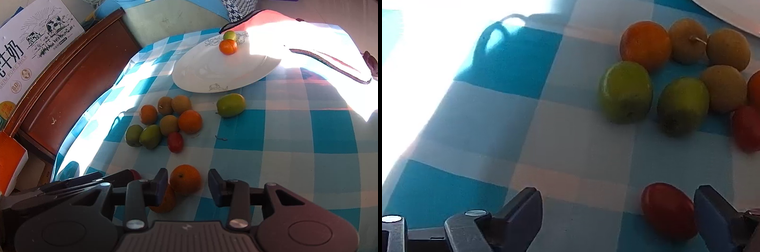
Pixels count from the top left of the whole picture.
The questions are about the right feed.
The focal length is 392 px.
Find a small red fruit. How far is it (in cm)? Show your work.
Pixel: (668, 211)
Edges: (664, 183), (672, 242)
Size in pixels = sqrt((672 - 664)^2 + (242 - 183)^2) = 60 px
Real size ≈ 2.8 cm
Distance from the camera = focal length * real size / size in pixels = 392 * 2.8 / 60 = 18.3 cm
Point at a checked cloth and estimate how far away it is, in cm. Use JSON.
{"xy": [538, 10], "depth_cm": 27.2}
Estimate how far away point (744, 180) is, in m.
0.204
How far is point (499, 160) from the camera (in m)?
0.191
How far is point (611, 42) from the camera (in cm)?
26.0
